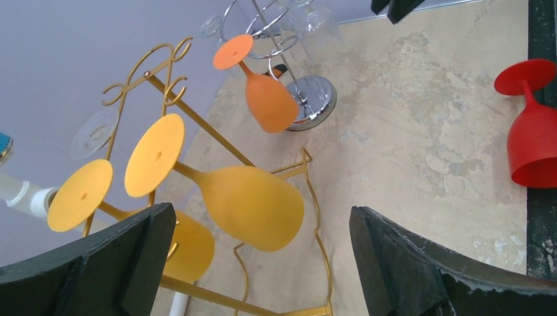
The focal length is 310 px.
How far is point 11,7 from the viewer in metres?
0.50

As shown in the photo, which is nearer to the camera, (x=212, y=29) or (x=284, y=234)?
(x=284, y=234)

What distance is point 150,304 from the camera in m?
0.12

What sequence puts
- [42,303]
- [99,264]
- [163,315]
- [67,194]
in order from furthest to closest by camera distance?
1. [163,315]
2. [67,194]
3. [99,264]
4. [42,303]

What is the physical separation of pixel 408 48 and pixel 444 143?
0.25m

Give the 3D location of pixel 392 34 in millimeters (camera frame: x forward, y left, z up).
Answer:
(699, -257, 277)

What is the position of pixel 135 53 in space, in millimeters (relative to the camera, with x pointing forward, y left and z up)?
(678, 316, 231)

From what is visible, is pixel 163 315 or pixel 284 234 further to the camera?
pixel 163 315

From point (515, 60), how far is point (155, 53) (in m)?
0.72

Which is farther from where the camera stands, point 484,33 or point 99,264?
point 484,33

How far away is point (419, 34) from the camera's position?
66.3 centimetres

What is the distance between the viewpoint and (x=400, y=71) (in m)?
0.63

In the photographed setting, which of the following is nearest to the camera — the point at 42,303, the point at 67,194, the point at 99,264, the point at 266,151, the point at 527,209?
the point at 42,303

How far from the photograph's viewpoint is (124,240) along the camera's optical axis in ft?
0.33

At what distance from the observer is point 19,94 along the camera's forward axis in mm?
515

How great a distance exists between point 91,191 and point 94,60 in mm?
436

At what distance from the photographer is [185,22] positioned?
783 mm

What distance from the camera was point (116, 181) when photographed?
2.167 ft

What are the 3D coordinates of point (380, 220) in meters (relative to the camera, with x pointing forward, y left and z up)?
(0.114, -0.038, -0.023)

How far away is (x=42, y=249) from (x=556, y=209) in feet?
2.66

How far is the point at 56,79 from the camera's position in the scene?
0.56m

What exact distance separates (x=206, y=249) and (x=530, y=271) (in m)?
0.40

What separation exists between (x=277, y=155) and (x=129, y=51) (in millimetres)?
391
